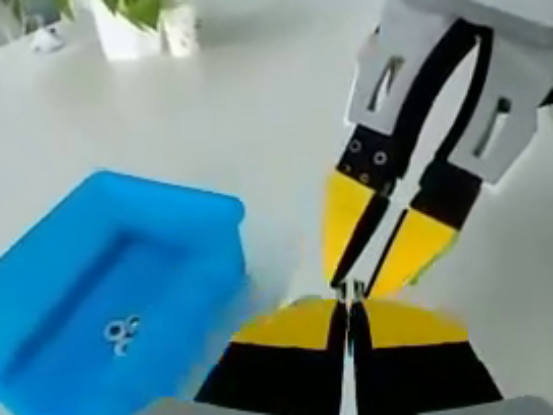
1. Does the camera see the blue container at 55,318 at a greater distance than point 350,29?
no
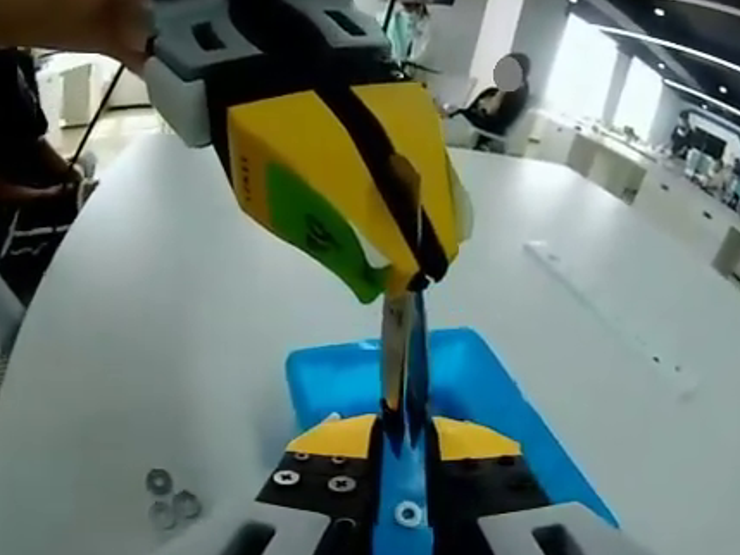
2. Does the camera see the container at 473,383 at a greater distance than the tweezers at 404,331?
yes
